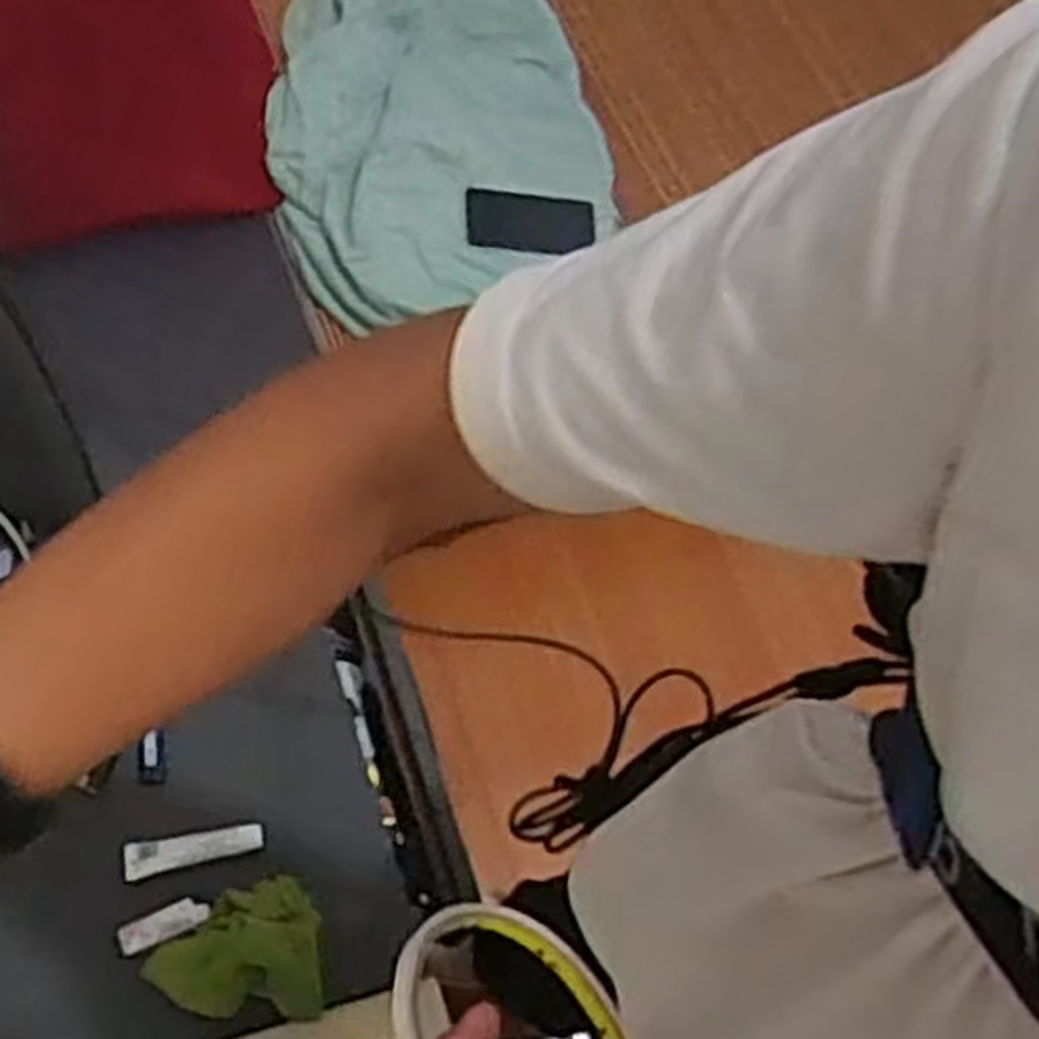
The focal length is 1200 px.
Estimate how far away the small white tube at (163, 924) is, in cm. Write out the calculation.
Edges: (117, 946), (209, 904)
Physical span across the view ≈ 8.6 cm
Span in the image = sqrt((209 - 117)^2 + (946 - 904)^2) = 101 px
Distance from the camera = focal length * physical span / span in the image = 1200 * 8.6 / 101 = 102.2 cm
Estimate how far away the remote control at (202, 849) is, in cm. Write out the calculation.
Edges: (122, 864), (265, 840)
Physical span across the view ≈ 12.7 cm
Span in the image = sqrt((265 - 122)^2 + (864 - 840)^2) = 145 px
Distance from the camera = focal length * physical span / span in the image = 1200 * 12.7 / 145 = 105.1 cm
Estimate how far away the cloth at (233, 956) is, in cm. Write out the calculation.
Edges: (141, 967), (322, 966)
Physical span across the view ≈ 15.3 cm
Span in the image = sqrt((322 - 141)^2 + (967 - 966)^2) = 181 px
Distance from the camera = focal length * physical span / span in the image = 1200 * 15.3 / 181 = 101.4 cm
